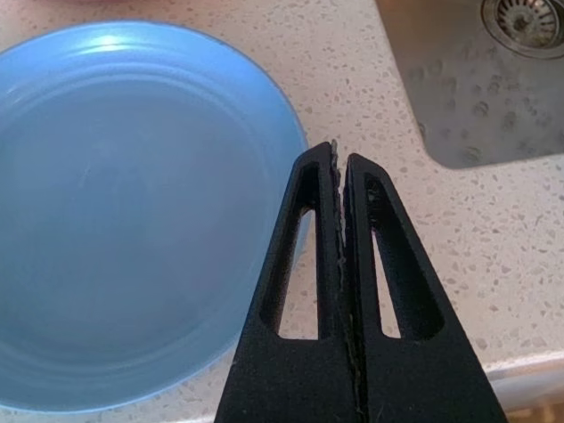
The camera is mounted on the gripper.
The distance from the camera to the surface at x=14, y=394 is 238 mm.
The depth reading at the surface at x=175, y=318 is 270 mm.
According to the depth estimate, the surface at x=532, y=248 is 289 mm from the camera.
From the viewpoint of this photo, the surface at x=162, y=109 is 314 mm away.
